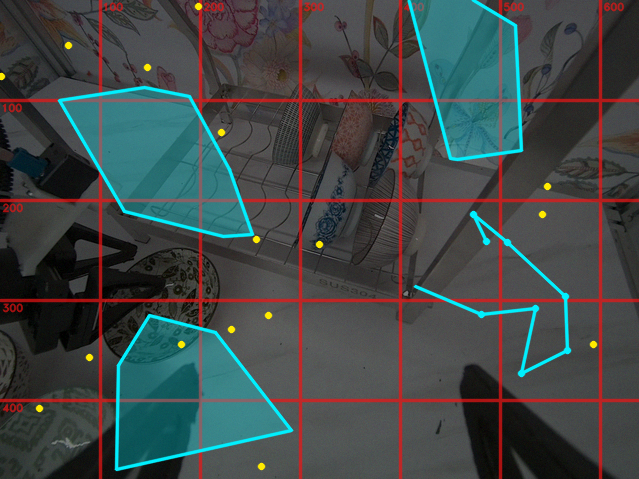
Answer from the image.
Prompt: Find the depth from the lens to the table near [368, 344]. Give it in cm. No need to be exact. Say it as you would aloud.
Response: thirty-two centimetres

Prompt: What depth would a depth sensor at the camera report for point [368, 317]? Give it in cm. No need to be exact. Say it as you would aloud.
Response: thirty-four centimetres

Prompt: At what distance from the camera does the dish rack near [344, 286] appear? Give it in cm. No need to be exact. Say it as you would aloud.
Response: thirty centimetres

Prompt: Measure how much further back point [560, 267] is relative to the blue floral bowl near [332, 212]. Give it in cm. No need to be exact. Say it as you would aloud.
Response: nine centimetres

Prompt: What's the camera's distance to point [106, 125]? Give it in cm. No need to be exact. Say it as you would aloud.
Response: fifty-two centimetres

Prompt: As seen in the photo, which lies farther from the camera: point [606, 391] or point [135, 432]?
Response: point [606, 391]

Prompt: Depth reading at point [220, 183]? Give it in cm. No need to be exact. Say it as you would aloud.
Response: forty-five centimetres

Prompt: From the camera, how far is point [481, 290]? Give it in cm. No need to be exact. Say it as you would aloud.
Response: thirty-five centimetres

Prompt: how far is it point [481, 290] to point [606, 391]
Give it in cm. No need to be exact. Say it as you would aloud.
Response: fifteen centimetres

